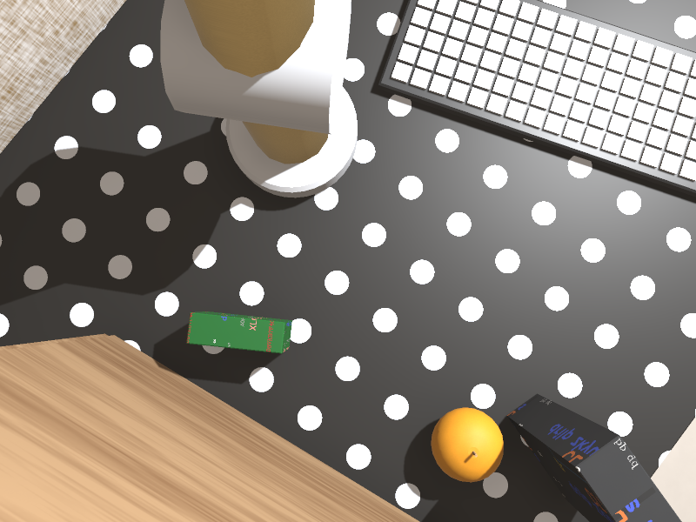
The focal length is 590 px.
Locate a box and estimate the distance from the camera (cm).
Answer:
(590, 465), 38.1 cm

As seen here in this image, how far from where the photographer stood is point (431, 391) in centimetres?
55.8

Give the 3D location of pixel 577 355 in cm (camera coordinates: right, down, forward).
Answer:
(21.6, 8.9, 55.9)

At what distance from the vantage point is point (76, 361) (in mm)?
443

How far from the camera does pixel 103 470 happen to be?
31.4 centimetres

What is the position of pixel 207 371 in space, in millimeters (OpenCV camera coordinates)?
(-134, 105, 562)

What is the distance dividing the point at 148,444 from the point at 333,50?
10.51 inches

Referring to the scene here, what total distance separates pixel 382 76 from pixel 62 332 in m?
0.392

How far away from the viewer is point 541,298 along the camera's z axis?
1.847 ft

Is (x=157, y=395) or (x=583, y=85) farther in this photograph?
(x=583, y=85)

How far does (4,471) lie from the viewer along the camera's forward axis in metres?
0.264

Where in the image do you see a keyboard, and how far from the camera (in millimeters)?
(553,82), 560 millimeters

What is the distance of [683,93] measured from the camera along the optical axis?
560 millimetres

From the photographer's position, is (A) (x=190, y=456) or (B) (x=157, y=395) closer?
(A) (x=190, y=456)

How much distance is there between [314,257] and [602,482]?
1.011 ft

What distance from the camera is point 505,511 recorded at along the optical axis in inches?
21.64

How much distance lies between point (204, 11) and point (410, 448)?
1.373 feet

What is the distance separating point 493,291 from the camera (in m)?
0.564

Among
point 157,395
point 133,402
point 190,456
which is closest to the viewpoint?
point 190,456
